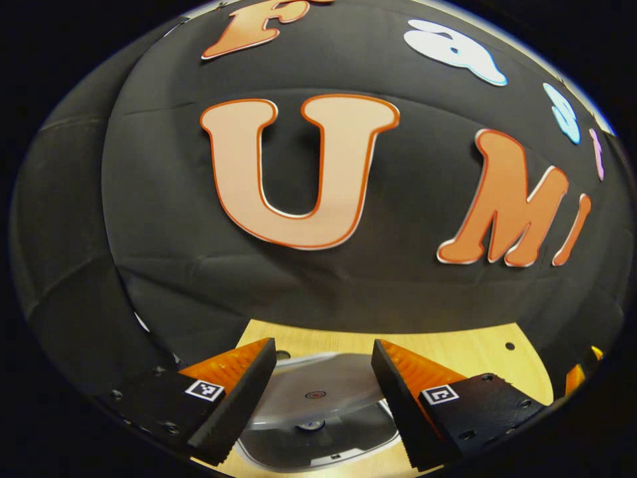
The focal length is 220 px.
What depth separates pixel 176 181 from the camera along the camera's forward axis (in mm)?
400

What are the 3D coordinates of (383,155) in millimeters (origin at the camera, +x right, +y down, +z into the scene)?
(116, -172, 344)

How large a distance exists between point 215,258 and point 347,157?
1.378ft

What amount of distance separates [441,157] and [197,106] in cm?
50.2

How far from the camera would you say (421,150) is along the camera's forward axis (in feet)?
1.072

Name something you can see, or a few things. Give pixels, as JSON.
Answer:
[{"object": "lid", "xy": [317, 398]}]

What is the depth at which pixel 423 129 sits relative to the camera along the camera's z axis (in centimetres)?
30.3

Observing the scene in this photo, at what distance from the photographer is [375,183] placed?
0.374 meters

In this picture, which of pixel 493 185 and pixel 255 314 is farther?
pixel 255 314

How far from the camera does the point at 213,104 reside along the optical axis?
30.0cm

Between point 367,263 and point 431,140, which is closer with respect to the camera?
point 431,140

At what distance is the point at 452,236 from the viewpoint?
0.409 metres

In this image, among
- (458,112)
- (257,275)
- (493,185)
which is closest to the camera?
(458,112)

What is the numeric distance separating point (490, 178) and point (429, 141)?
167 millimetres

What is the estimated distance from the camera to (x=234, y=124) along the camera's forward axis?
0.316 meters

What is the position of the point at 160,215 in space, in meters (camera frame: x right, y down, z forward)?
(-0.398, -0.069, 0.424)

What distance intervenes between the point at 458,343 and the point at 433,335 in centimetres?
11.5

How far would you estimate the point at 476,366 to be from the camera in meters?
0.442
